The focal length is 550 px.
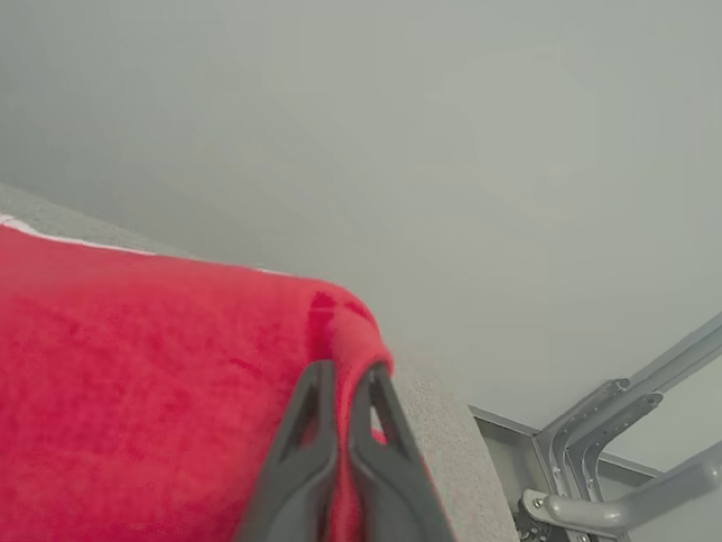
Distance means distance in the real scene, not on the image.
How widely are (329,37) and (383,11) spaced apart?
4.9 cm

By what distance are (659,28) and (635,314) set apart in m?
0.330

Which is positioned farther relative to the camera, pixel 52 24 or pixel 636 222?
pixel 636 222

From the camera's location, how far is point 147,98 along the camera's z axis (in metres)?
0.498

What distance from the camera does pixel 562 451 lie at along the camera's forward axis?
27.80 inches

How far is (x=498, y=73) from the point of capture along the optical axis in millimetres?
515

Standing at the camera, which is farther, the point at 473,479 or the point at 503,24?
the point at 503,24

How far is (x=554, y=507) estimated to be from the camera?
0.589m

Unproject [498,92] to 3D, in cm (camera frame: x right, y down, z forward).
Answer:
(12.3, -16.0, 52.4)

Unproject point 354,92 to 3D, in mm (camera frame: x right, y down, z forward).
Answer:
(-7, -159, 514)

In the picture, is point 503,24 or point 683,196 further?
point 683,196

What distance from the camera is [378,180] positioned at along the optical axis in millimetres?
563

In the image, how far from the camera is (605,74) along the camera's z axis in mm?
523

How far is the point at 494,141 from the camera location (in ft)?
1.809

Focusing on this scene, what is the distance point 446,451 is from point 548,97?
36.9 centimetres

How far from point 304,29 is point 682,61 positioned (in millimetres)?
337

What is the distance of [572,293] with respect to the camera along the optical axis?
66.3 centimetres

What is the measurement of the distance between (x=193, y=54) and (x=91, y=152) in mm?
138

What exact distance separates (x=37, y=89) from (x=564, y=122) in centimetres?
47.9

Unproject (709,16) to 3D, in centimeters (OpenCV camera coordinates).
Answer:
(29.7, -21.7, 50.1)

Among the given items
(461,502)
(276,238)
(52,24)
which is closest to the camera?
(461,502)

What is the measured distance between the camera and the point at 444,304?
2.165 feet

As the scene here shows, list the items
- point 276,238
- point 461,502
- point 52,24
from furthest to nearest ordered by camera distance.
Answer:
point 276,238, point 52,24, point 461,502
